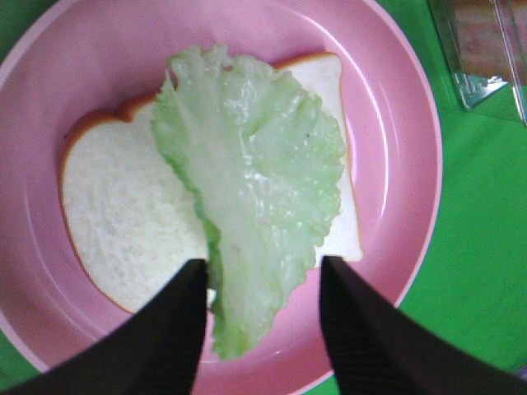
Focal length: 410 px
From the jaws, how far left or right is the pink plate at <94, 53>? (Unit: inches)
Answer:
Left by 2.5 inches.
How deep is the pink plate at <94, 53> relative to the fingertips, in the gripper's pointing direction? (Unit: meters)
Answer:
0.065 meters.
